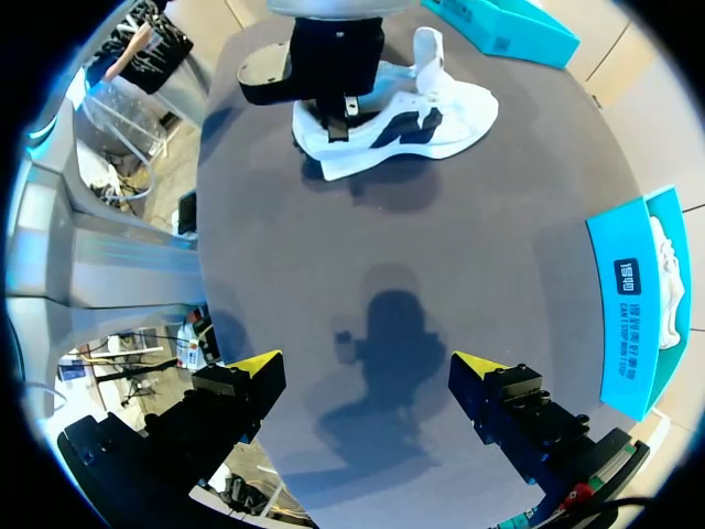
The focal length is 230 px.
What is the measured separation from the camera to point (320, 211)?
11.76 inches

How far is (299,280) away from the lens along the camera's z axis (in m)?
0.30

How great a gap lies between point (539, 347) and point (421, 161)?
1.041 feet

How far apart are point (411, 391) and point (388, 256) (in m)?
0.18

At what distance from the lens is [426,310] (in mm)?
278

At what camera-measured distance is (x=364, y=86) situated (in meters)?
0.15

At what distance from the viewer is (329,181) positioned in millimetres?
300

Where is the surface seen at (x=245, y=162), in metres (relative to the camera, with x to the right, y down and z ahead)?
(-0.205, -0.182, 0.318)

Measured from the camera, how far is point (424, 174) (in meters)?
0.29

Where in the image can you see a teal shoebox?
[507,28]

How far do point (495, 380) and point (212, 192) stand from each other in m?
0.45

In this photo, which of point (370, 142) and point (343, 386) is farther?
point (343, 386)

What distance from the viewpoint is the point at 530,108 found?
273 millimetres

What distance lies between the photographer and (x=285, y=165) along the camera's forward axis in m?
0.31

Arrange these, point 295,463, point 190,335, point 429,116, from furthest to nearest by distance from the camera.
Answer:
point 190,335
point 295,463
point 429,116

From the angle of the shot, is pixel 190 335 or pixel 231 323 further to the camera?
pixel 190 335

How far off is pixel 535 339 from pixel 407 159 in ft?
1.04

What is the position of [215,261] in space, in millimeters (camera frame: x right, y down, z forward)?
(-244, -15, 313)
